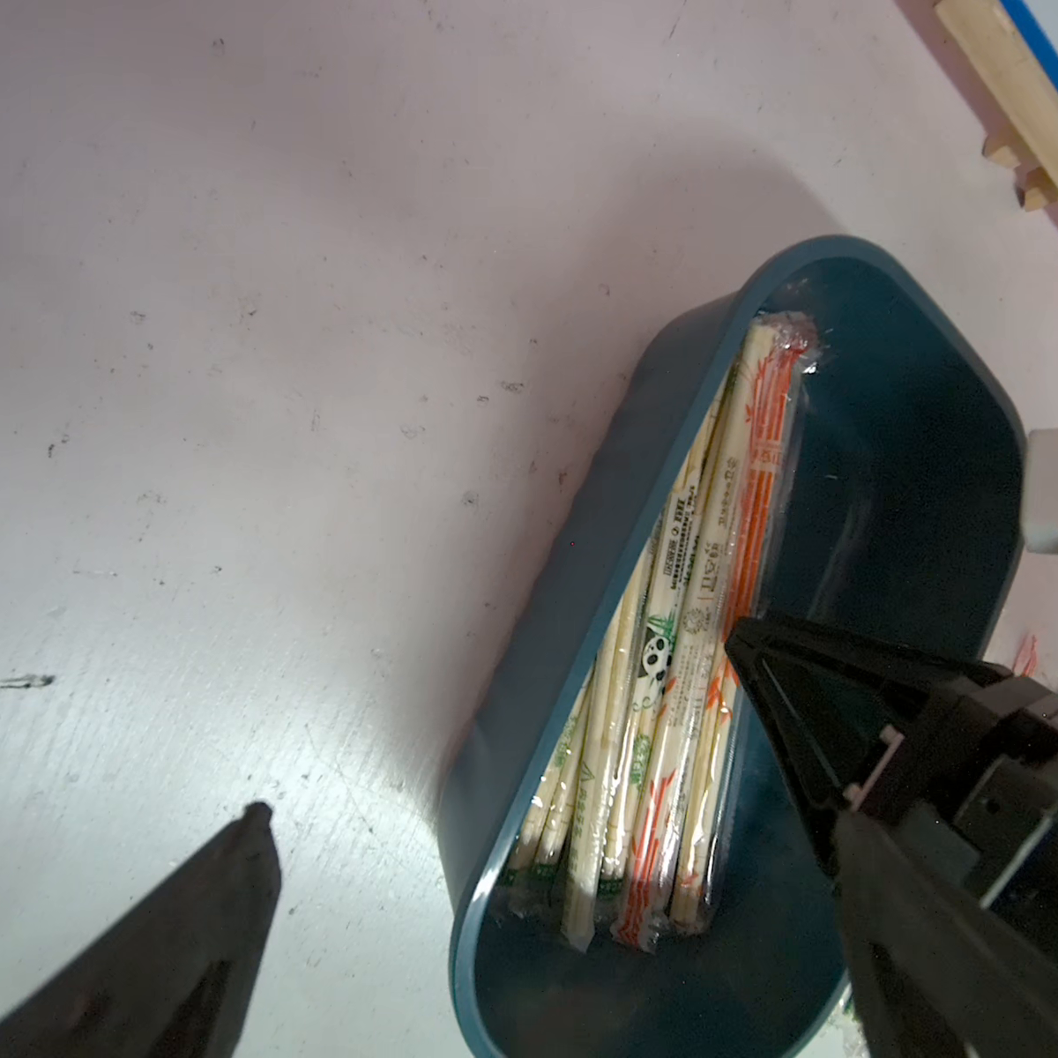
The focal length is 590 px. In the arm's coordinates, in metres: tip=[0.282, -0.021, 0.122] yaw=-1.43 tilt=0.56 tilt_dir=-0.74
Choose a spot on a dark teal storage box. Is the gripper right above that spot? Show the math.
Dark teal storage box: pixel (901, 541)
Going straight down, the gripper lands at: (403, 649)
Gap right in the image ≈ 0.208 m
Gap up in the image ≈ 0.022 m
Image right, in the arm's axes = (cos(yaw), sin(yaw)) = (cos(-1.43), sin(-1.43)) = (0.140, -0.990)
Image up, in the arm's axes = (-sin(yaw), cos(yaw)) = (0.990, 0.140)
Move = gap right × image right + gap up × image up = 0.208 × (0.140, -0.990) + 0.022 × (0.990, 0.140) = (0.051, -0.203) m
Target = tip + move = (0.282, -0.021) + (0.051, -0.203) = (0.333, -0.224) m
Length of the move = √(0.051² + (-0.203)²) = 0.209 m
Lined up (within 0.02 m)? 0.209 ≥ 0.02, so no
